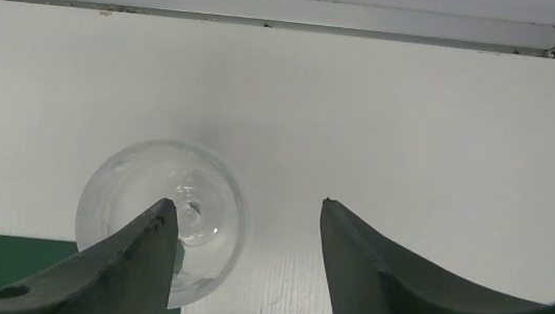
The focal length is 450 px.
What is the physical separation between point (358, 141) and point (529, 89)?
5.90 inches

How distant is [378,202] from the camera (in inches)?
13.72

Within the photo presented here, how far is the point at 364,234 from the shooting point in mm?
111

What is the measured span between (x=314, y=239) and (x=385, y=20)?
0.189 m

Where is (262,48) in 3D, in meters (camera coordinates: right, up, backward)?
(-0.012, 0.086, -0.355)

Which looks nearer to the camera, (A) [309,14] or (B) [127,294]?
(B) [127,294]

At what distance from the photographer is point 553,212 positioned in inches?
14.32

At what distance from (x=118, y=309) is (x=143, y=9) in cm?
31.7

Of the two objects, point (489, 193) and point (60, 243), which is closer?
point (60, 243)

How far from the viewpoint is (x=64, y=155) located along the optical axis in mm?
327

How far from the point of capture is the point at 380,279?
8.4cm

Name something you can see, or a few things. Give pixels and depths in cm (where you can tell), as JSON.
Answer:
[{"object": "clear glass", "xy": [206, 204]}, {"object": "back rail", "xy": [227, 1], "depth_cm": 35.9}]

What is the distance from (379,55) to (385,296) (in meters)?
0.312

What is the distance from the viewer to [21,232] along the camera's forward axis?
0.316 meters

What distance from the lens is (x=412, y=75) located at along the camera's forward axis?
1.198ft

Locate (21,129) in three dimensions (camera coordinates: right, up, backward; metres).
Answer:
(-0.193, 0.021, -0.326)

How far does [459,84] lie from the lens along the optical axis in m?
0.369

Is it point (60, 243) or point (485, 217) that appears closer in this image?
point (60, 243)
